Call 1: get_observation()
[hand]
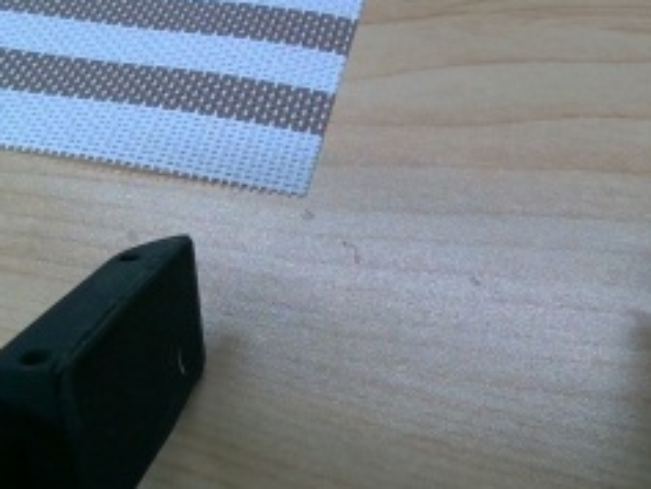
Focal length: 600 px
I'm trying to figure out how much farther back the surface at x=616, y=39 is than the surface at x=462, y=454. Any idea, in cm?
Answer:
3.6 cm.
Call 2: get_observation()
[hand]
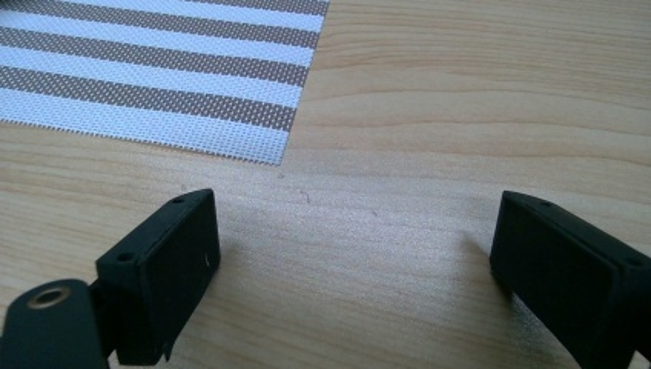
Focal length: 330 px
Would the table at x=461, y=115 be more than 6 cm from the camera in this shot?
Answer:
Yep.
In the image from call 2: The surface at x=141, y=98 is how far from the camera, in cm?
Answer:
13.1 cm.
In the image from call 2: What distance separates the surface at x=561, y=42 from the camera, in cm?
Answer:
14.7 cm.
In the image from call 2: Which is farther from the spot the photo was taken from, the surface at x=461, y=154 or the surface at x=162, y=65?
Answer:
The surface at x=162, y=65.
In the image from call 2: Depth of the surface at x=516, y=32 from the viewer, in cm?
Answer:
15.0 cm.
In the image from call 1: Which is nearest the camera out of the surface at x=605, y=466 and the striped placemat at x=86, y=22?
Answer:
The surface at x=605, y=466.
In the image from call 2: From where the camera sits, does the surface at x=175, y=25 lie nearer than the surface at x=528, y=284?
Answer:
Nope.
